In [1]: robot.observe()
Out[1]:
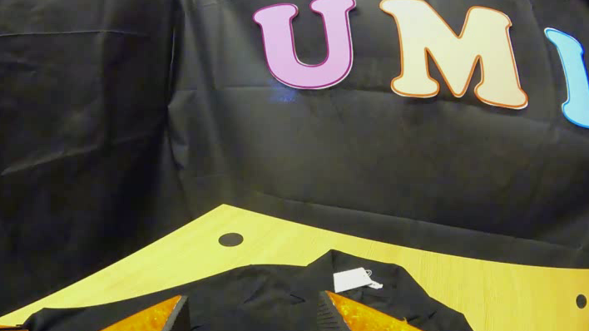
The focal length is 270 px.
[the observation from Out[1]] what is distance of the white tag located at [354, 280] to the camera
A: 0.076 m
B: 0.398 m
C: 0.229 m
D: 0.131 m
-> B
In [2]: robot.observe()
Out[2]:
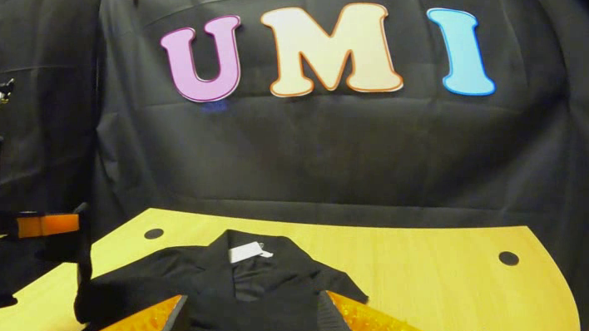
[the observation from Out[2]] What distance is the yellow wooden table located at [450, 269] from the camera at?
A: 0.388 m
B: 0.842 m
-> A
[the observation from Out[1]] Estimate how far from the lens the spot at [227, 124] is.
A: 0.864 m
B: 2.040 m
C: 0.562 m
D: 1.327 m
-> A
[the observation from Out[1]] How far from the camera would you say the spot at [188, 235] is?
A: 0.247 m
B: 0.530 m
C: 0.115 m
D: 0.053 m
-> B
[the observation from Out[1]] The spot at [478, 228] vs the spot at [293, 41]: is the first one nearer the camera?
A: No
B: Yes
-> B
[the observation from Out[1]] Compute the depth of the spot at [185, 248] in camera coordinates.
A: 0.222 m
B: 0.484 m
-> B
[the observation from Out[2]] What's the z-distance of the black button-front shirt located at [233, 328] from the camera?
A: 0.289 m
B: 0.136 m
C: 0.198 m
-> A
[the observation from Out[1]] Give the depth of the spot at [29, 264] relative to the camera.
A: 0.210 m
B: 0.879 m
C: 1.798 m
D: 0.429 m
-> D
